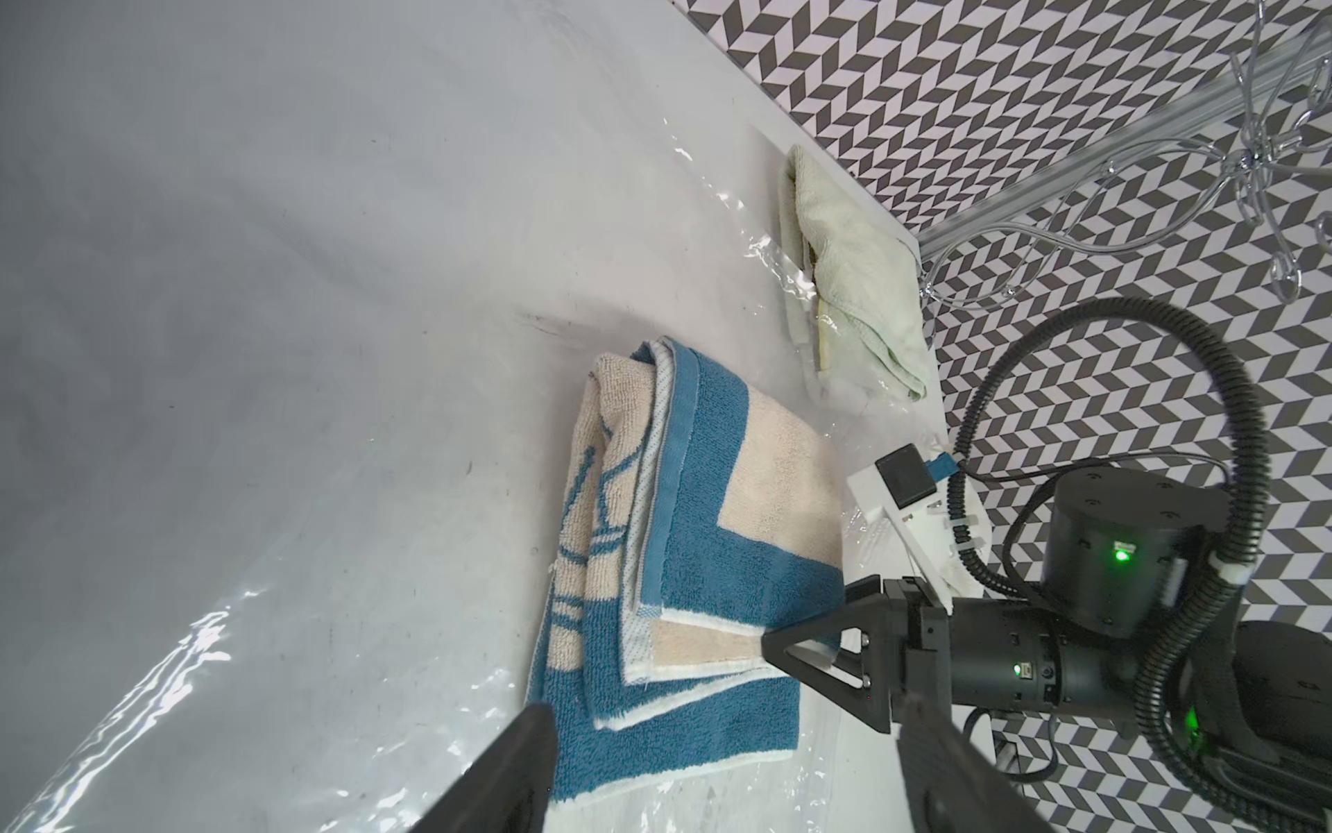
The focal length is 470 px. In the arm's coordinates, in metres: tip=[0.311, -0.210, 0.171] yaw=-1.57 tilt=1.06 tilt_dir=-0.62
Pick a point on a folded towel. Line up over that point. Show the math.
Folded towel: at (684, 541)
Where the gripper would land: (424, 641)
Offset right in the picture ≈ 0.093 m
Offset up in the picture ≈ 0.040 m
Picture right, in the arm's axes = (cos(yaw), sin(yaw)) = (cos(-1.57), sin(-1.57)) = (0.001, -1.000)
Picture up, in the arm's axes = (-sin(yaw), cos(yaw)) = (1.000, 0.001)
Move = offset right × picture right + offset up × picture up = 0.093 × (0.001, -1.000) + 0.040 × (1.000, 0.001) = (0.040, -0.093) m
Goal = tip + move = (0.311, -0.210) + (0.040, -0.093) = (0.351, -0.303) m
Length of the move = √(0.040² + (-0.093)²) = 0.101 m
Already lined up (within 0.02 m)? 0.101 ≥ 0.02, so no
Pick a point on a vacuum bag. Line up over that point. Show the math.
Vacuum bag: at (144, 684)
Where the gripper would land: (424, 641)
Offset right in the picture ≈ -0.078 m
Offset up in the picture ≈ -0.007 m
Picture right, in the arm's axes = (cos(yaw), sin(yaw)) = (cos(-1.57), sin(-1.57)) = (0.001, -1.000)
Picture up, in the arm's axes = (-sin(yaw), cos(yaw)) = (1.000, 0.001)
Move = offset right × picture right + offset up × picture up = -0.078 × (0.001, -1.000) + (-0.007) × (1.000, 0.001) = (-0.007, 0.078) m
Goal = tip + move = (0.311, -0.210) + (-0.007, 0.078) = (0.304, -0.132) m
Length of the move = √((-0.007)² + 0.078²) = 0.078 m
Already lined up (within 0.02 m)? 0.078 ≥ 0.02, so no
